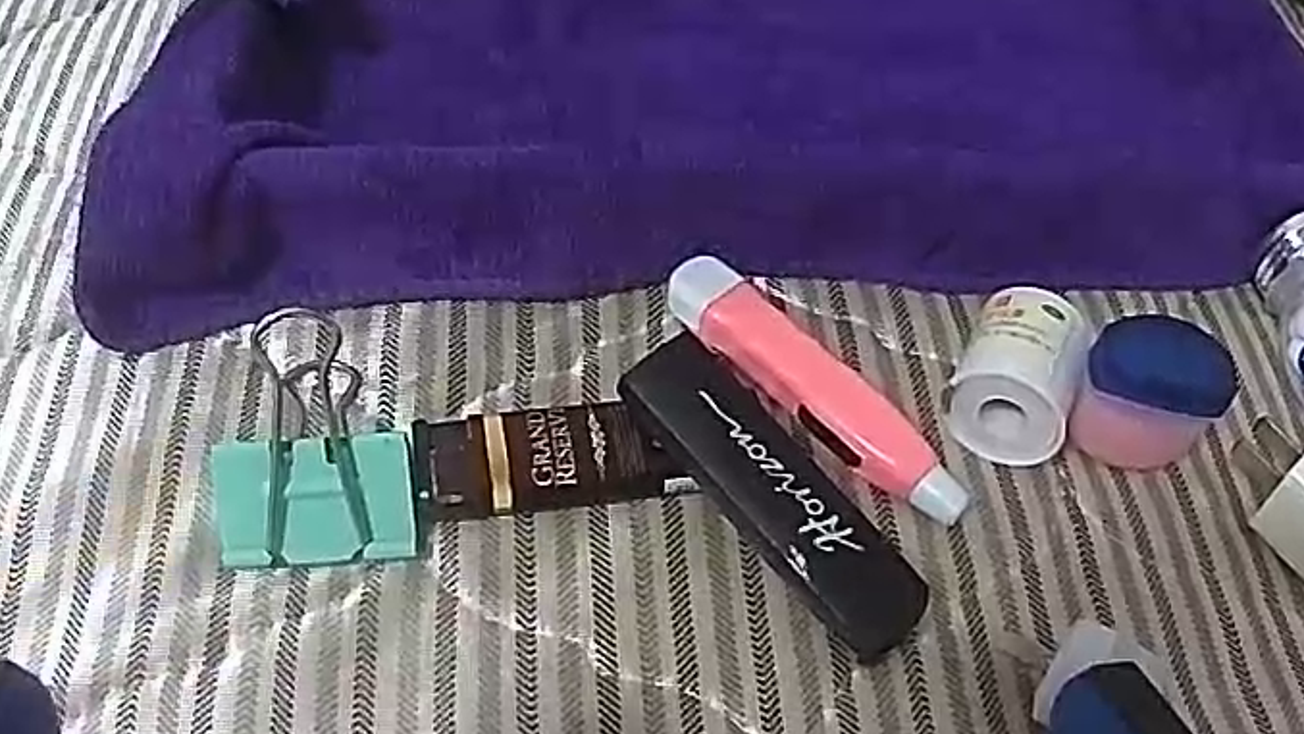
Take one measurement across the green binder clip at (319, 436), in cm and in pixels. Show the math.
Physical span ~ 3.7 cm
Edges: (222, 443), (397, 431)
Apparent span = sqrt((397 - 222)**2 + (443 - 431)**2) = 175 px
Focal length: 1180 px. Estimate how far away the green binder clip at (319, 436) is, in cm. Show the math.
Depth = focal length * physical span / apparent span = 1180 * 3.7 / 175 = 24.9 cm
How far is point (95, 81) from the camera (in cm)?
34.2
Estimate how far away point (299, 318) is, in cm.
28.3
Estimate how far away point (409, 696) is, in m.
0.223
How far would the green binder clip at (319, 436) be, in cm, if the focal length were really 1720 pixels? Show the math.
Depth = focal length * physical span / apparent span = 1720 * 3.7 / 175 = 36.4 cm
